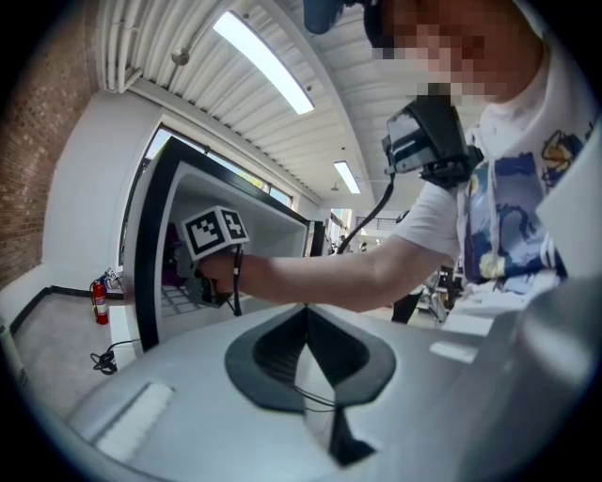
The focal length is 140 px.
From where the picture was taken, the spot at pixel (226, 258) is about 21.7 cm away.
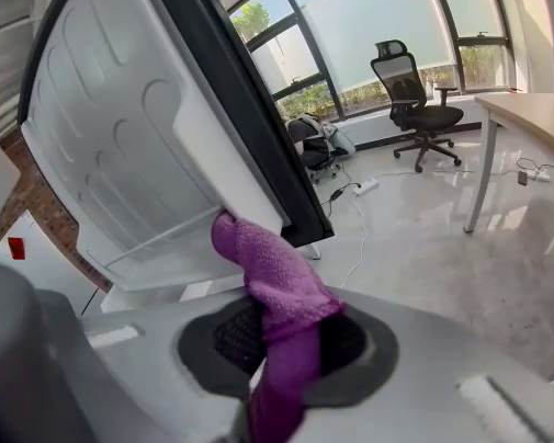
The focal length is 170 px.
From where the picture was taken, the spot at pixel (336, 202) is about 140.8 cm away.
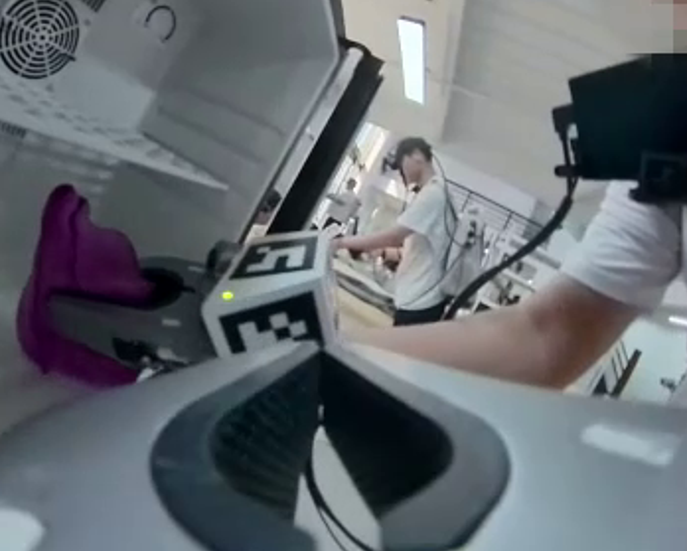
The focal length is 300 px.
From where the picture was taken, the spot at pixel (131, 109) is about 27.1 cm away.
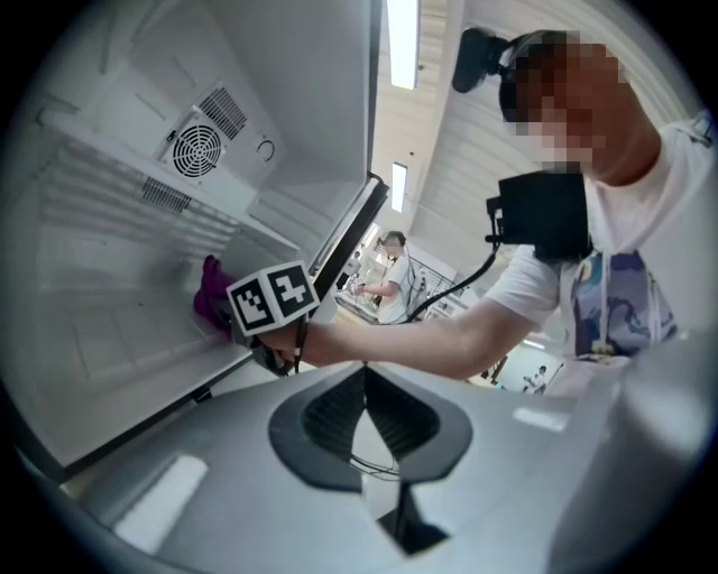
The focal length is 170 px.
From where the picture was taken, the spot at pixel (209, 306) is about 23.4 cm away.
